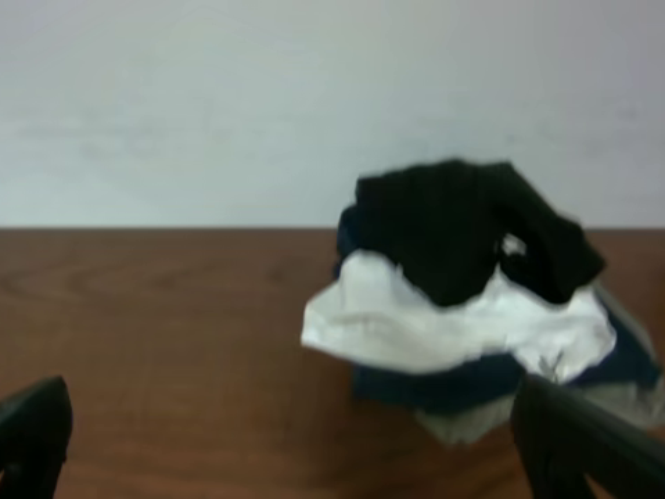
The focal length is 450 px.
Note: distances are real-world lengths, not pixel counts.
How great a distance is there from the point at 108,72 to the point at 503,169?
0.429 meters

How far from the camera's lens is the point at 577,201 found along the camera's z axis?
61.2 centimetres

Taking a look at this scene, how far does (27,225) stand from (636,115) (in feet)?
2.543

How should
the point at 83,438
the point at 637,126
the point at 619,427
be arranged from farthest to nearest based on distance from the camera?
the point at 637,126 > the point at 83,438 > the point at 619,427

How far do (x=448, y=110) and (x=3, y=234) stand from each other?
59.4 centimetres

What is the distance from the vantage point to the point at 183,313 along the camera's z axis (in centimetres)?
48.3

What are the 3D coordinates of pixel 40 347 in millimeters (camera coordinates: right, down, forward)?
(-302, 101, 436)

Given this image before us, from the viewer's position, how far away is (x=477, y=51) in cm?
48.2

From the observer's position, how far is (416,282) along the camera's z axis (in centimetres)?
41.2

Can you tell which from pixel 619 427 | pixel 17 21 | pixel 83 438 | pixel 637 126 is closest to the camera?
pixel 619 427

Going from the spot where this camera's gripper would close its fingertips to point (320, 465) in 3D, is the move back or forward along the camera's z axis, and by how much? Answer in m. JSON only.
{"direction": "forward", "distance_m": 0.275}

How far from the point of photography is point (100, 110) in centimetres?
48.7

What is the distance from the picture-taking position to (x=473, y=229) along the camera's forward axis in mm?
415

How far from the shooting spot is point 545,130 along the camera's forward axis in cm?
54.6

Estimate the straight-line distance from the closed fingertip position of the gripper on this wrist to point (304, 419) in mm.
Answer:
328

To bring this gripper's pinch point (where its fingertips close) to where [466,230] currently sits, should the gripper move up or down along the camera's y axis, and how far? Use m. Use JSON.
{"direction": "up", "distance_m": 0.051}

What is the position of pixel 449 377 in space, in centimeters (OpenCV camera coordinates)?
(9.7, 10.8, 38.9)

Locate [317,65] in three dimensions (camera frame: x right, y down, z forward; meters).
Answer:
(-0.016, -0.195, 0.477)

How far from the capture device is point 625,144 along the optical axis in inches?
22.18

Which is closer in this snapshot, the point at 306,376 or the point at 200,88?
the point at 306,376

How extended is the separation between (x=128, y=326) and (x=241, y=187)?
21.7 centimetres

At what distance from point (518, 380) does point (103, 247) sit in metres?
0.498

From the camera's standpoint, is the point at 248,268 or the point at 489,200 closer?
the point at 489,200

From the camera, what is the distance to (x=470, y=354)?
0.387 metres

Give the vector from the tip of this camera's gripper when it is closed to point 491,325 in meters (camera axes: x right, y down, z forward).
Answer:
(0.140, 0.028, 0.293)

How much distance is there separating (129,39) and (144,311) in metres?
0.289

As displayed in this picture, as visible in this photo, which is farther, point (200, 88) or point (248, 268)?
point (248, 268)
